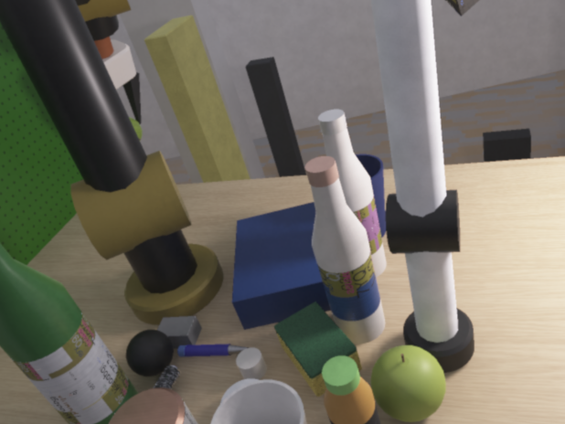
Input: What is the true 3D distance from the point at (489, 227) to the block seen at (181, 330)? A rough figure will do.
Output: Close to 44 cm.
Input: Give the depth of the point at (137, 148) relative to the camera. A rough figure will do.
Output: Depth: 64 cm.
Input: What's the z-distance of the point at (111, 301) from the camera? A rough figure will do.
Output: The point at (111, 301) sits about 79 cm away.
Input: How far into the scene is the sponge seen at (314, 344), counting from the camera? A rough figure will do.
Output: Depth: 56 cm.
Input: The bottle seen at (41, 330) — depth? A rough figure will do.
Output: Somewhere near 48 cm.
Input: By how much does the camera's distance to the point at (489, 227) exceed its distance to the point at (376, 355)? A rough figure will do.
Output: Something like 12 cm.
